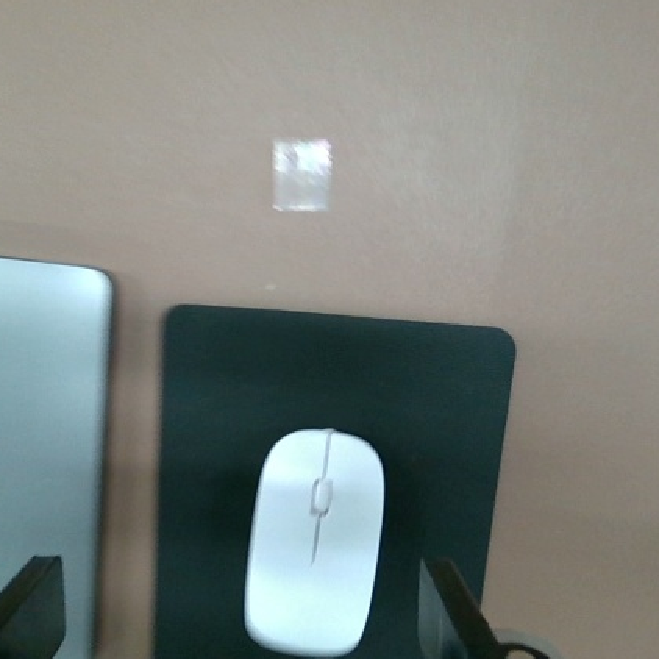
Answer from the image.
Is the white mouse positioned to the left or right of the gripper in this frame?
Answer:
Right
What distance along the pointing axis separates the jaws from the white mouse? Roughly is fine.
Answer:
Approximately 11cm
